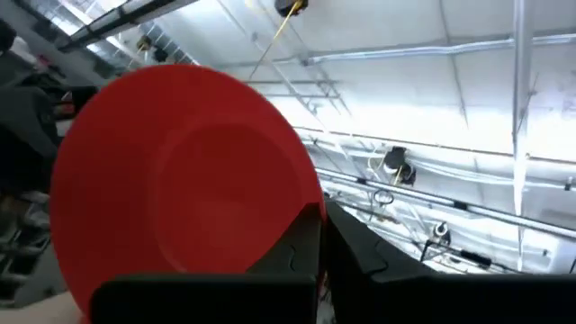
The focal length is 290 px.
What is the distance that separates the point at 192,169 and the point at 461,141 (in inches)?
154.05

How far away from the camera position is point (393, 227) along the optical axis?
16.999ft

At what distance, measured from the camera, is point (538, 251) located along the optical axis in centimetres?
435.1

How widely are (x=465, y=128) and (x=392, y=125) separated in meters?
0.844

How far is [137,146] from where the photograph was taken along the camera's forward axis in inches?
5.25

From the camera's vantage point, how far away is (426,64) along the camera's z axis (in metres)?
2.700

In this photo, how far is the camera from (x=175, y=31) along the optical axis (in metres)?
3.984

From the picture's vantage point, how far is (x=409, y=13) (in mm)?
2326

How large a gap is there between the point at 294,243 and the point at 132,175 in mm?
99

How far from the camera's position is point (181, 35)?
3998mm

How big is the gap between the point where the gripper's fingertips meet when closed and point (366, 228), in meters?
0.030

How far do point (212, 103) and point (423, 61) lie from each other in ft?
9.900

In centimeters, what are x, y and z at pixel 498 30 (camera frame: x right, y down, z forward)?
(154.6, -98.6, 213.1)

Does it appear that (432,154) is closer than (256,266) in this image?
No

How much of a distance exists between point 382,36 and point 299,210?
289.3 cm

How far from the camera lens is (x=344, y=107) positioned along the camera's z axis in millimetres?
3906

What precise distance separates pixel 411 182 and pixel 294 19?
3.050 m

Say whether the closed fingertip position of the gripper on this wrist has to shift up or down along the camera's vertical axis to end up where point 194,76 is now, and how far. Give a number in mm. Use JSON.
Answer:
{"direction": "up", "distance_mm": 54}

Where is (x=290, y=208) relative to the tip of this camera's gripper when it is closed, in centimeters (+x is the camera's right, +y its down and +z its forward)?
(-1.0, 0.2, 2.3)

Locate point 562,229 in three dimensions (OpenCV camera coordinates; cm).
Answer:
(263.6, 63.2, 277.8)

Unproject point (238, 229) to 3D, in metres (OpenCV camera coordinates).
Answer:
(-0.024, 0.032, 0.138)

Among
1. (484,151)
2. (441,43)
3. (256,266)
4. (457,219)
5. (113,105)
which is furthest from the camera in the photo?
(457,219)

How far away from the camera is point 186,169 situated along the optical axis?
0.140 meters

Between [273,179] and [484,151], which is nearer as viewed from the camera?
[273,179]

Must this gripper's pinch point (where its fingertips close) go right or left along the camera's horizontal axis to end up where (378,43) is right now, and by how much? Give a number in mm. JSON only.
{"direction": "right", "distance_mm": 829}

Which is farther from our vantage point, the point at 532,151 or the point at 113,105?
the point at 532,151

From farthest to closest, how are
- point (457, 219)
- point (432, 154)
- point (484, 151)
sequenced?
point (457, 219), point (432, 154), point (484, 151)
